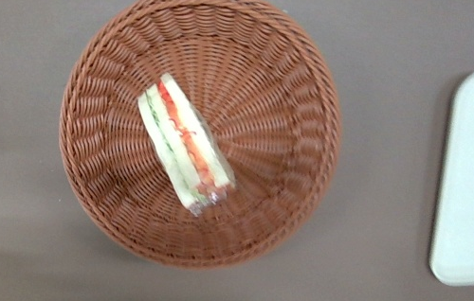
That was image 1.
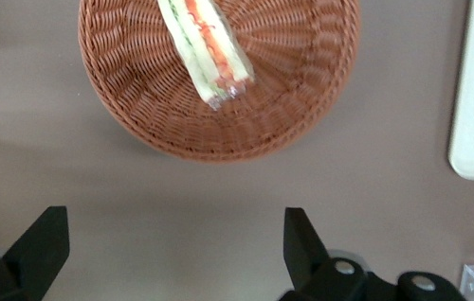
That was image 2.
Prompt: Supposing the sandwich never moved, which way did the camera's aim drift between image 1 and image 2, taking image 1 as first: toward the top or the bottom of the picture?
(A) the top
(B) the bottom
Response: (B)

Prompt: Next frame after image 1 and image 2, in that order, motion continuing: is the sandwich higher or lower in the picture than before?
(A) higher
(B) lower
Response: (A)

